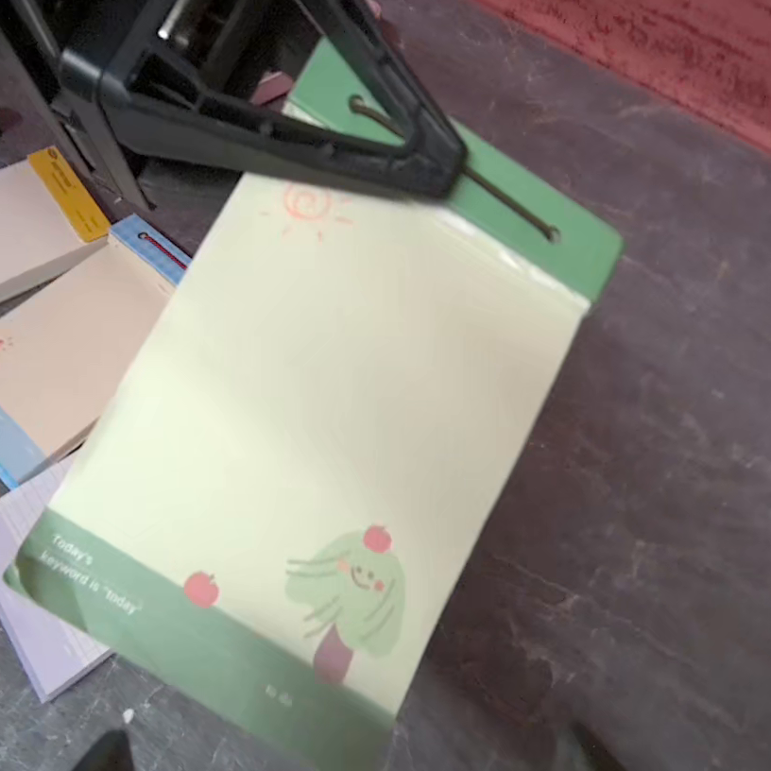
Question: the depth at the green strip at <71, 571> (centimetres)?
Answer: 14

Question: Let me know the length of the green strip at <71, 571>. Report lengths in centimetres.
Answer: 9

